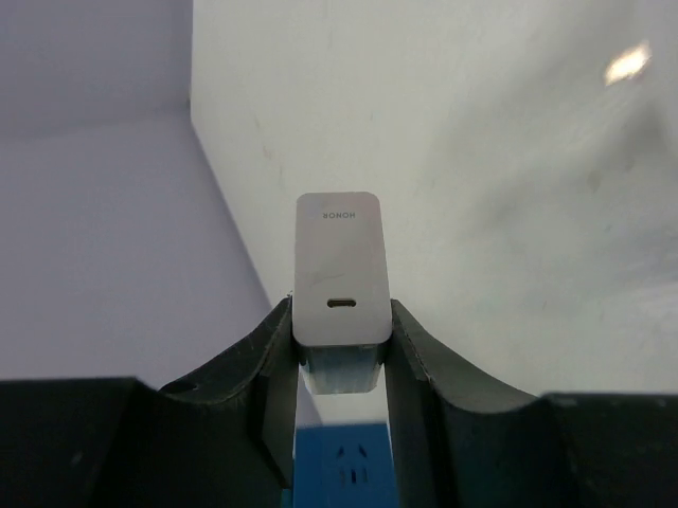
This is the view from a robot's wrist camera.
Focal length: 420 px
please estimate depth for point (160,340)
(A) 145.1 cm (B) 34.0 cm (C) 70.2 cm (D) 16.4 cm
(C) 70.2 cm
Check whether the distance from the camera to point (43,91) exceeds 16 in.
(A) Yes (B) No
(A) Yes
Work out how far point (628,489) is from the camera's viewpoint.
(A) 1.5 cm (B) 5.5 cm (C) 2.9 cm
(C) 2.9 cm
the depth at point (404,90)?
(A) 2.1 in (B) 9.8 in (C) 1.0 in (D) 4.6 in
(B) 9.8 in
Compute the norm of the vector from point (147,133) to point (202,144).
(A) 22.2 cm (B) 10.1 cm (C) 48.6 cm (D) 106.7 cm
(B) 10.1 cm
